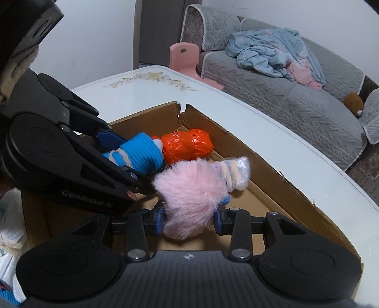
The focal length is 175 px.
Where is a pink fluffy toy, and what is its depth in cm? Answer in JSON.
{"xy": [189, 196], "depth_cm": 10.8}
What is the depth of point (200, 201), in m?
0.107
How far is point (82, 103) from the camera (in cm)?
14.0
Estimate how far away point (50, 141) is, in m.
0.065
